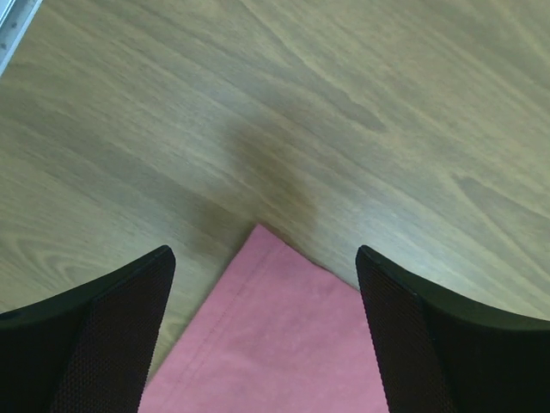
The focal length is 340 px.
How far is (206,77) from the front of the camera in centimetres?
17.4

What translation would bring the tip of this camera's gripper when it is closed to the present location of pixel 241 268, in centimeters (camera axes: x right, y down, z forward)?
(-1.5, 1.4, 4.6)

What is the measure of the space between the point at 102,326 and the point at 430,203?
17.6cm

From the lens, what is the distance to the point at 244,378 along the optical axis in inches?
8.27

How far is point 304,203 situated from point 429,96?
0.294 feet

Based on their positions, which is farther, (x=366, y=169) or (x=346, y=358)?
(x=346, y=358)

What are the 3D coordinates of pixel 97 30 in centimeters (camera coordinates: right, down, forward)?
(-9.0, -9.0, 16.7)

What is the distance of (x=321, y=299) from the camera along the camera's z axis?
202mm

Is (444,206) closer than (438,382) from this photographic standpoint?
No

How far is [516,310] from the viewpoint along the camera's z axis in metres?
0.212

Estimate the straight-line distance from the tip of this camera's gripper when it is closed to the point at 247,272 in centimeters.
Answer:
5.1

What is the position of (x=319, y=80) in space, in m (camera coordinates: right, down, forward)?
(0.022, -0.069, 0.178)

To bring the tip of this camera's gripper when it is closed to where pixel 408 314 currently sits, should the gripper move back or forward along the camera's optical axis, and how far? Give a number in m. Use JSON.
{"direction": "back", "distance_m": 0.059}

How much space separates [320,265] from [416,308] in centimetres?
11.3

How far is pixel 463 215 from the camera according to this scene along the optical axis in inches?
7.77

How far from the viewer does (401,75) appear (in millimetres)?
179

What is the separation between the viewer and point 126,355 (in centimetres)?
10.4

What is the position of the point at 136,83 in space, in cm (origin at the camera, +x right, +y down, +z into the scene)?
(-7.3, -6.5, 17.2)

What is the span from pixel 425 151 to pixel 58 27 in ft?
0.664

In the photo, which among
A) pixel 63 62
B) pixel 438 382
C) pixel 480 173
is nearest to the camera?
pixel 438 382

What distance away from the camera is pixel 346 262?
7.83 inches

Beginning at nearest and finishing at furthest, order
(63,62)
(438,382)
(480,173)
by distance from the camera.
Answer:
(438,382), (63,62), (480,173)

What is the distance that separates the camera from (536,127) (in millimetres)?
189

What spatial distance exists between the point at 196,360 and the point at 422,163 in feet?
0.584

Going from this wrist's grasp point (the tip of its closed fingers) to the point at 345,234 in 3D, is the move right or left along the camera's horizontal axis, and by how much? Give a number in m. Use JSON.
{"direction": "right", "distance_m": 0.046}

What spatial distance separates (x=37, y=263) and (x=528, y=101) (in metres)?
0.291

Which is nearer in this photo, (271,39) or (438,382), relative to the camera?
(438,382)
